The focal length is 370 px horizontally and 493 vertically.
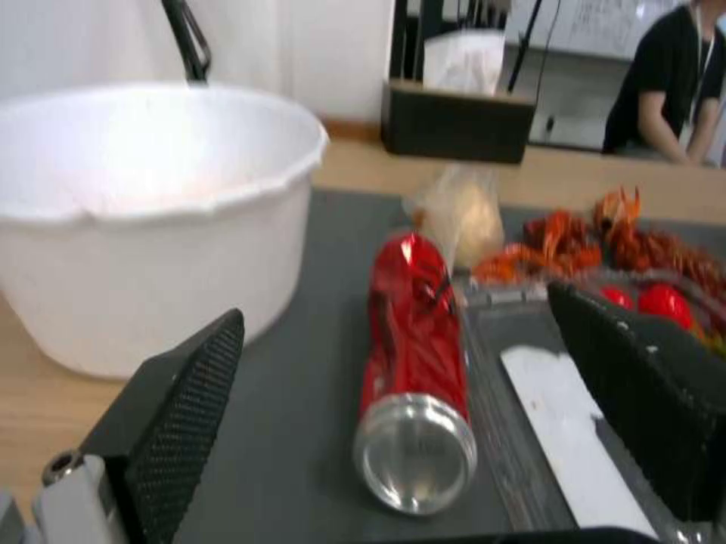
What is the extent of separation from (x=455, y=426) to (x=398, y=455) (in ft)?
0.09

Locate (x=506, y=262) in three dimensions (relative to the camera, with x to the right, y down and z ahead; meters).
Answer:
(0.136, -0.011, 0.350)

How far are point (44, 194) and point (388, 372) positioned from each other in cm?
27.6

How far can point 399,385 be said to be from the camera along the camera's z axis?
18.1cm

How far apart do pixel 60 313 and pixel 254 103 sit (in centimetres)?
21.9

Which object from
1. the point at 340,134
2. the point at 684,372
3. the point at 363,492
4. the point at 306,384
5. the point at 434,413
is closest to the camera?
the point at 684,372

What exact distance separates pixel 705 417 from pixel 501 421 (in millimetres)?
185

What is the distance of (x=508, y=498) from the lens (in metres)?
0.20

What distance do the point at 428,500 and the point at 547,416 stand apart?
113mm

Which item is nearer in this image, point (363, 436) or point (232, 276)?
point (363, 436)

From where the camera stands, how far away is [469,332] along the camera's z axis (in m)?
0.30

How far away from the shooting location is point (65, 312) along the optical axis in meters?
0.20

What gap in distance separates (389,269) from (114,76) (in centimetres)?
65.6

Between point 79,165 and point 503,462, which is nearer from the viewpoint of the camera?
point 503,462

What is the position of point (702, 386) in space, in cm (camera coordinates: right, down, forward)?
(6.6, 1.6, 7.1)

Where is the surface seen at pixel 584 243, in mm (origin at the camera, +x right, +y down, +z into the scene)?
(237, -28, 395)

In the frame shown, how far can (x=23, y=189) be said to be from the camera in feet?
0.85

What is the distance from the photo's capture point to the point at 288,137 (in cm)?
34.2

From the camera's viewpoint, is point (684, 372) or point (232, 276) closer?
point (684, 372)

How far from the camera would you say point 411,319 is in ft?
0.74

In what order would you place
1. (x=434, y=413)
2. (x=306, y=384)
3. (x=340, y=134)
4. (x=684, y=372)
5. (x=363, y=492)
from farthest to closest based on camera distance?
(x=340, y=134) → (x=306, y=384) → (x=363, y=492) → (x=434, y=413) → (x=684, y=372)

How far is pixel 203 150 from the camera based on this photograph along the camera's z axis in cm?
36.9

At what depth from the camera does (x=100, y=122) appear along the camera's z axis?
0.32 m
